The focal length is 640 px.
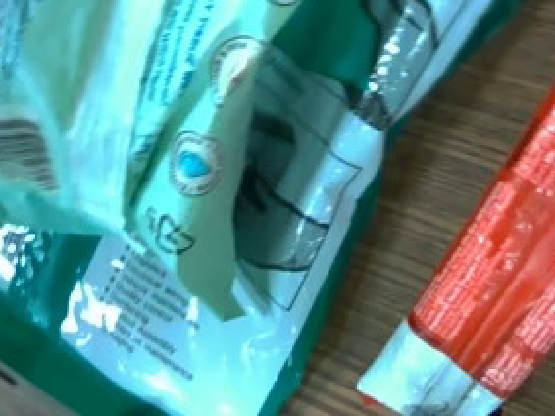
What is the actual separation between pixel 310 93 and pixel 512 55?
0.134 ft

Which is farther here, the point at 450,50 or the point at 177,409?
the point at 177,409

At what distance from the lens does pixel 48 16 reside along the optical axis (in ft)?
0.35

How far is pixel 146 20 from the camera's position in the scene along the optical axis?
0.343ft

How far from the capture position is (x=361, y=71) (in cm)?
12.1

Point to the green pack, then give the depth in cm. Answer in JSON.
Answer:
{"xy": [171, 146], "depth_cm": 11.3}

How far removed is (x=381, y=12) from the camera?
11.7 centimetres

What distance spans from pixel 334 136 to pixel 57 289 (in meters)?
0.10

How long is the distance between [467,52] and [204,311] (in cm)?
8.7

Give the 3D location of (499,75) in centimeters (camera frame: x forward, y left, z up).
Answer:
(12.8, -4.5, 2.7)

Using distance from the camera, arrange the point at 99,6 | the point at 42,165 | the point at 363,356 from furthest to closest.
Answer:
the point at 363,356, the point at 42,165, the point at 99,6

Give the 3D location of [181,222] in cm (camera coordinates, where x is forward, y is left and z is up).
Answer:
(11.8, 1.8, -0.3)

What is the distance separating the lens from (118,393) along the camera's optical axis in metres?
0.18

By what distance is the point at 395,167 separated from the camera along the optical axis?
142mm

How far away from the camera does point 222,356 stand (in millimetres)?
161

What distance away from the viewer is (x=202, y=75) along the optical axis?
4.16 inches

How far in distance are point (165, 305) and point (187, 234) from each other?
0.05 metres

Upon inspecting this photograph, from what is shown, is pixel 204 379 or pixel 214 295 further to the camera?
pixel 204 379
